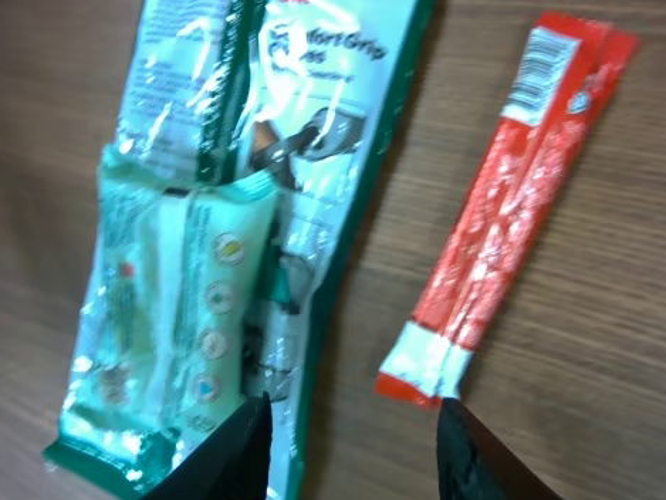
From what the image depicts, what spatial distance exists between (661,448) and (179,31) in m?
0.26

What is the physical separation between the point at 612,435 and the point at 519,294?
0.196 ft

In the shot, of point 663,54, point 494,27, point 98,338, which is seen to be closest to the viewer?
point 663,54

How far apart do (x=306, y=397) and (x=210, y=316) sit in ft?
0.17

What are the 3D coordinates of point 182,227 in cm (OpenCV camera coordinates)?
(-5.7, -0.8, 17.8)

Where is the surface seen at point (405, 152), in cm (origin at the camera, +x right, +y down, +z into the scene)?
(2.9, -3.9, 18.5)

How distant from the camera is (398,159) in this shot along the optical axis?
18.6cm

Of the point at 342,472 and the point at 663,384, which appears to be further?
the point at 342,472

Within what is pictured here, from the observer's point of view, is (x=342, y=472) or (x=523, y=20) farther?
(x=342, y=472)

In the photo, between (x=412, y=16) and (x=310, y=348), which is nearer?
(x=412, y=16)

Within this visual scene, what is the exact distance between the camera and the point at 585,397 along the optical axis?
163 millimetres

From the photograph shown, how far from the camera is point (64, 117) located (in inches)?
10.09

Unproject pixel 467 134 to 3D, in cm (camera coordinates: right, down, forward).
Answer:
(5.2, -4.4, 17.5)

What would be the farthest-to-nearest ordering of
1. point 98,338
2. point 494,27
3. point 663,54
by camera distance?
point 98,338, point 494,27, point 663,54

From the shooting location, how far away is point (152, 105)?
216 millimetres

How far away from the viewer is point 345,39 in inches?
6.94

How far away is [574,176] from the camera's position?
16.1cm

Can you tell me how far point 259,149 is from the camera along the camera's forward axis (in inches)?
7.67

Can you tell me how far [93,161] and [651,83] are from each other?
0.26 meters

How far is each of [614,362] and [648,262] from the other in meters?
0.04

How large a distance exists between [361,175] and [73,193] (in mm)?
172

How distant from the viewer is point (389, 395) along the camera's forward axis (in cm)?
18.3

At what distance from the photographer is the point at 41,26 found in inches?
10.24
